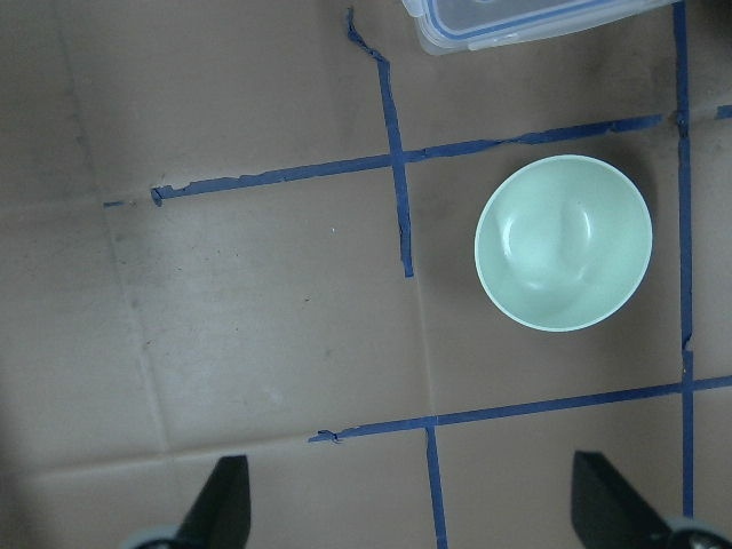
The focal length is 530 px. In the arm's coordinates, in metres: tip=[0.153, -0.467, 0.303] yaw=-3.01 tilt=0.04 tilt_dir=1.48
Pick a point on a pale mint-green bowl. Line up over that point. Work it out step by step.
Pale mint-green bowl: pixel (565, 233)
Going straight down, the gripper lands at: (386, 292)
Offset right in the image ≈ 0.154 m
Offset up in the image ≈ 0.049 m
Image right, in the arm's axes = (cos(yaw), sin(yaw)) = (cos(-3.01), sin(-3.01)) = (-0.991, -0.131)
Image up, in the arm's axes = (-sin(yaw), cos(yaw)) = (0.131, -0.991)
Move = offset right · image right + offset up · image up = 0.154 · (-0.991, -0.131) + 0.049 · (0.131, -0.991) = (-0.146, -0.069) m
Goal = tip + move = (0.153, -0.467) + (-0.146, -0.069) = (0.007, -0.536) m
Length of the move = √((-0.146)² + (-0.069)²) = 0.161 m
Lined up to begin with (within 0.02 m)? 0.161 ≥ 0.02, so no
